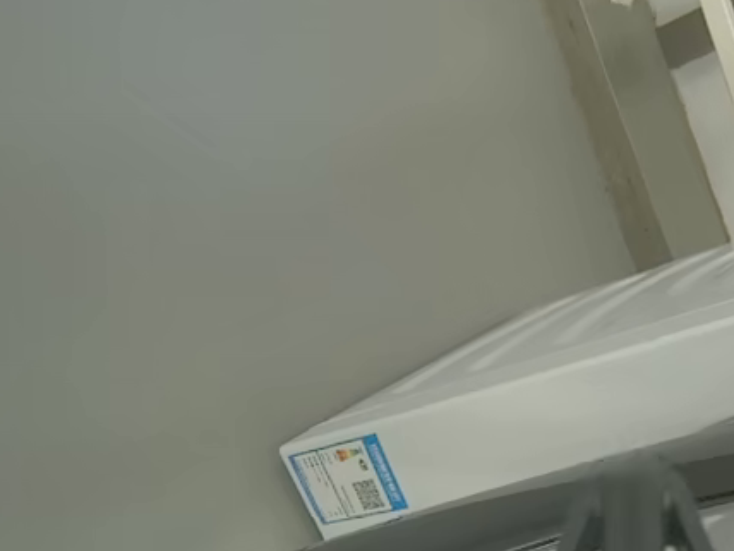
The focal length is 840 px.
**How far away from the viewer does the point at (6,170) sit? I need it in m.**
0.654

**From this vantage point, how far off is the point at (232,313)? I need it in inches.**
29.0

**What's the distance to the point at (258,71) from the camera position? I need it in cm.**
82.4

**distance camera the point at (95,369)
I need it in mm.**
654

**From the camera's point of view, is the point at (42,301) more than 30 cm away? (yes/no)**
Yes

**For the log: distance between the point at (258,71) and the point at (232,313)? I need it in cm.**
22.8

